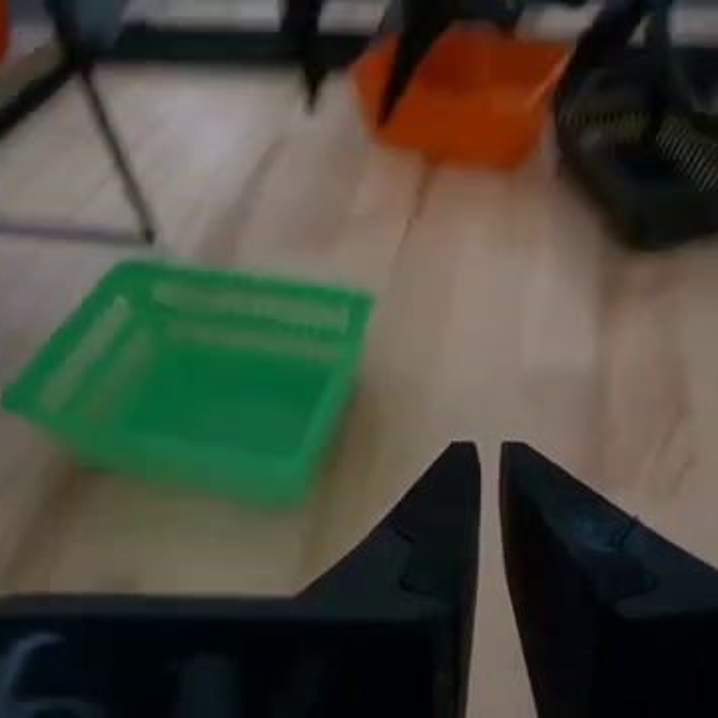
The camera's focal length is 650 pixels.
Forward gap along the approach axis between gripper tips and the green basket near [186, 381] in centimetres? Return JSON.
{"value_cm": 25.9}
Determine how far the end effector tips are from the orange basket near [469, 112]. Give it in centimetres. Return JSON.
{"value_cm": 43.5}
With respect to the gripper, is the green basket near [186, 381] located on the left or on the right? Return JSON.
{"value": "left"}
